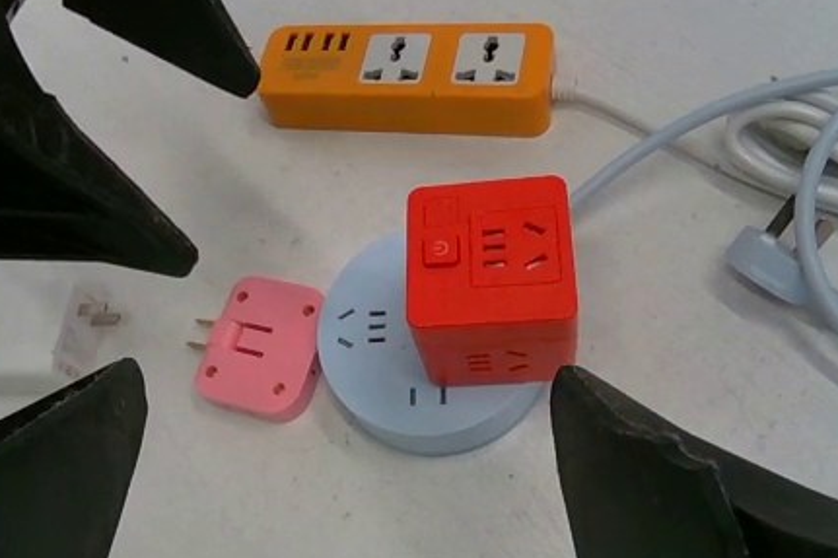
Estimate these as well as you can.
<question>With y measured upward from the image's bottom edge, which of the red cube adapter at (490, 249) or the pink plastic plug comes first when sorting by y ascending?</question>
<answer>the pink plastic plug</answer>
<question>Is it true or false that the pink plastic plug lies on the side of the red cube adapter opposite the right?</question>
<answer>true</answer>
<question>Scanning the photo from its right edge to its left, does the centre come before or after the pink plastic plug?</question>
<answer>before</answer>
